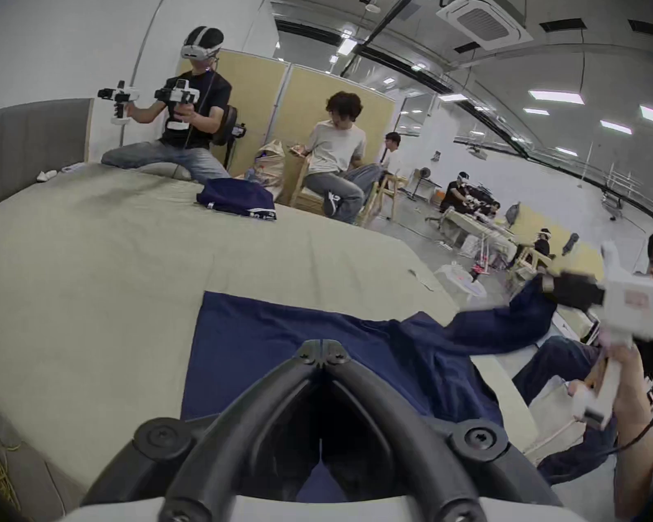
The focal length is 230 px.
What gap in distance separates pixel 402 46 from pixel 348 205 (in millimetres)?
7027

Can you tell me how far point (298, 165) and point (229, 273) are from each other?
1575 millimetres

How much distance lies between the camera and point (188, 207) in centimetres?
77.3

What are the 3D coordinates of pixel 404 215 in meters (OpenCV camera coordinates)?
(1.576, -0.905, 4.466)

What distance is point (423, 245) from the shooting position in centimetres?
310.7

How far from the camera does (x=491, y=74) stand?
174.49 inches

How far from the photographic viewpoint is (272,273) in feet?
2.048

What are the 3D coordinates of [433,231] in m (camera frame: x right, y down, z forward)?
(2.075, -0.546, 4.167)

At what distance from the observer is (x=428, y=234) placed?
12.475ft

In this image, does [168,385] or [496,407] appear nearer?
[168,385]

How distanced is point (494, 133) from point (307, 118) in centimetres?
904.9

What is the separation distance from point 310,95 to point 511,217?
18.182 feet

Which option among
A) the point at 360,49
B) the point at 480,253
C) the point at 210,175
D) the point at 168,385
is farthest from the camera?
the point at 360,49

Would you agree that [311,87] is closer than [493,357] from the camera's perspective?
No

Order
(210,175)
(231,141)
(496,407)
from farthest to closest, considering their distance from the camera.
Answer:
(231,141) > (210,175) > (496,407)

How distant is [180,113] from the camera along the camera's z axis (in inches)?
27.94

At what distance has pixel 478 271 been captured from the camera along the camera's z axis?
1114 mm

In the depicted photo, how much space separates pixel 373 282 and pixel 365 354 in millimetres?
338

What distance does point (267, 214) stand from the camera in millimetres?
912

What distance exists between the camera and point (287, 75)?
1.526 metres

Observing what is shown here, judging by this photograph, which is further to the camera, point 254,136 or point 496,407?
point 254,136

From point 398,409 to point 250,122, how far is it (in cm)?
213.4

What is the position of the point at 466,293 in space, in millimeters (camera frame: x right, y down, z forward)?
(708, 175, 1046)
